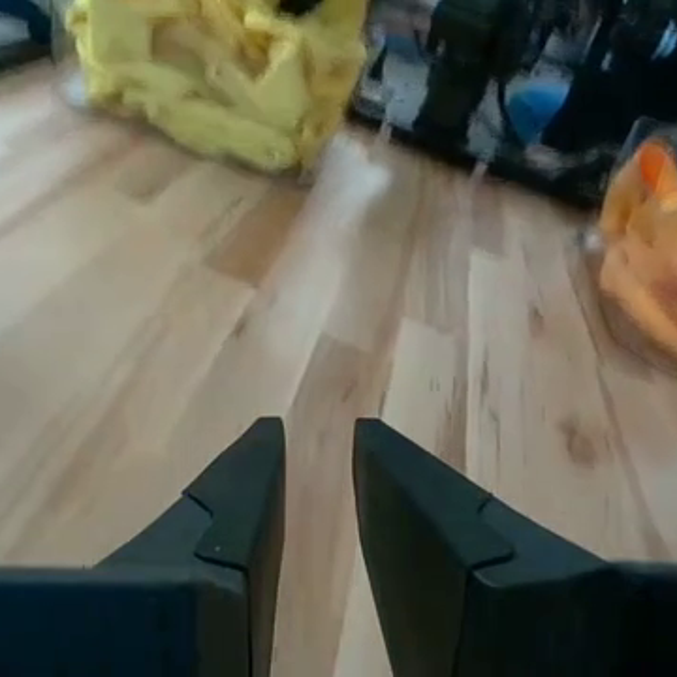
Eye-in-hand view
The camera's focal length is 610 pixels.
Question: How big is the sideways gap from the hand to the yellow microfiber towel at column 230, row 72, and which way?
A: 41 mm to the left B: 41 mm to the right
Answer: A

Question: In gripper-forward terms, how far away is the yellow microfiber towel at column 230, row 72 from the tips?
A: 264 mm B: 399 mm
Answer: B

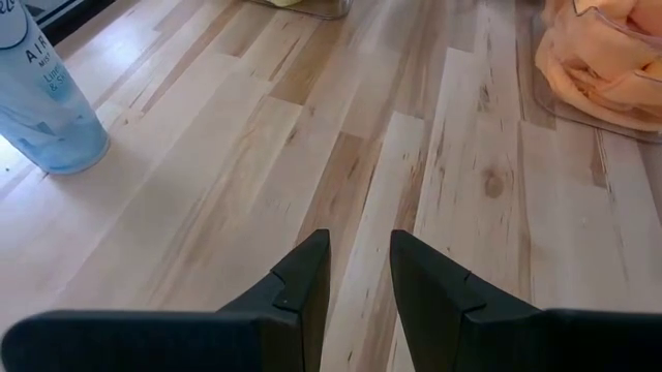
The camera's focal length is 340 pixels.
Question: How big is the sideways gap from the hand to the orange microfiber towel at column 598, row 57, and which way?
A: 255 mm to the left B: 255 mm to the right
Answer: B

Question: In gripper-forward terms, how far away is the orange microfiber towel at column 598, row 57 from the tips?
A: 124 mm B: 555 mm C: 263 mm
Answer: C

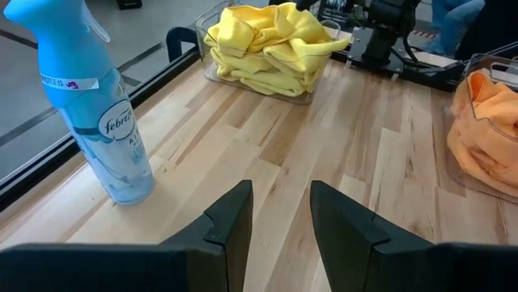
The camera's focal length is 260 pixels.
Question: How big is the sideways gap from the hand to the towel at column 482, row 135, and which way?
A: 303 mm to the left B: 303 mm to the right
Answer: B

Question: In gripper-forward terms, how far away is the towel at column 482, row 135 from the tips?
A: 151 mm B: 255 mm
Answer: B

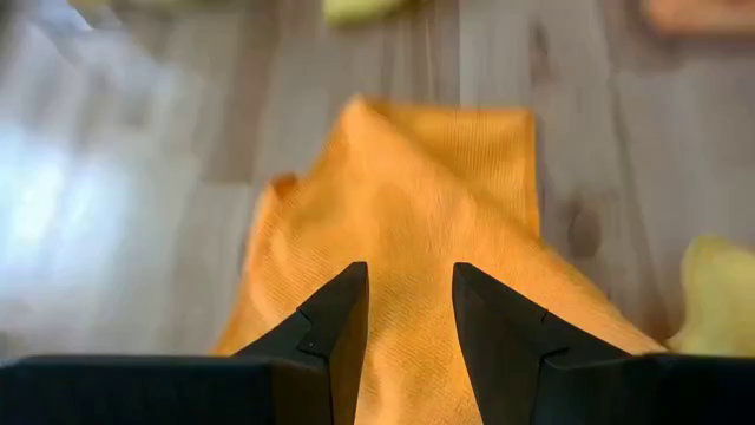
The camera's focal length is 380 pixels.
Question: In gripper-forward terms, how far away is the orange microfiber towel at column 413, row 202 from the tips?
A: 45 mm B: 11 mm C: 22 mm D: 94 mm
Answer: D

